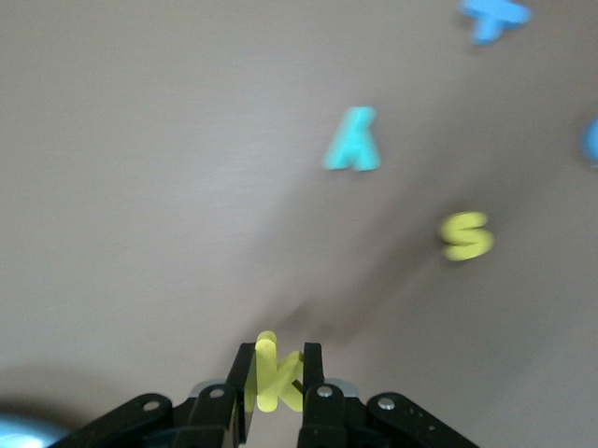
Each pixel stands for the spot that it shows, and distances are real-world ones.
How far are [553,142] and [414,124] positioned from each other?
72 millimetres

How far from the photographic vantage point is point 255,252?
20.2 centimetres

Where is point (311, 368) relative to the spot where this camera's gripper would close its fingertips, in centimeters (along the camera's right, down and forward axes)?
(1.4, -0.9, -2.7)

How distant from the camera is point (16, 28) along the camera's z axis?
0.196 metres

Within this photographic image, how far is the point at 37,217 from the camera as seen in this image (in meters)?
0.208

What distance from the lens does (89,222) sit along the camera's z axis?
8.12 inches

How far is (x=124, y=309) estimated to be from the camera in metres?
0.211

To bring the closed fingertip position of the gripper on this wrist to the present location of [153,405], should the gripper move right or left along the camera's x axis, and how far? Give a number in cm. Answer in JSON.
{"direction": "left", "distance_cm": 3.4}

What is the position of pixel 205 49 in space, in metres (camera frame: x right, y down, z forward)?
(-0.051, -0.095, 0.191)

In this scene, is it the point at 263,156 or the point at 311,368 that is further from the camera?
the point at 263,156

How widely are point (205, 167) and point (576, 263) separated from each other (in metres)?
0.207

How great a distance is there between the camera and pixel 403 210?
19.4 centimetres

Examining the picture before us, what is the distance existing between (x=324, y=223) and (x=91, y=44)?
160 mm

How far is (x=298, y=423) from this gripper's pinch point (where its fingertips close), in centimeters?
7.2

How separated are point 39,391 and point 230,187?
174 mm

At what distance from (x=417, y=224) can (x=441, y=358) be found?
78 mm

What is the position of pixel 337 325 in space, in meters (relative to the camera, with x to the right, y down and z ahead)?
(0.020, 0.055, 0.204)

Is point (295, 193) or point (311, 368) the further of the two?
point (295, 193)

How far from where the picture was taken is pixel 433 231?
195 millimetres

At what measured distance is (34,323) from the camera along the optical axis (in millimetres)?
216

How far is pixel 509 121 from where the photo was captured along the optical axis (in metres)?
0.186

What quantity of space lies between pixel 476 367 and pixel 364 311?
0.231 feet

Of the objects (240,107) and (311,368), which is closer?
(311,368)

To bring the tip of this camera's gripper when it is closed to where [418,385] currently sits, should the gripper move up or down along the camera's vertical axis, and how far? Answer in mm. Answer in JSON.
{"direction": "down", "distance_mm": 28}

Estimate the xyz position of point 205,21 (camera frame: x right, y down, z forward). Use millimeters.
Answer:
(-51, -109, 189)
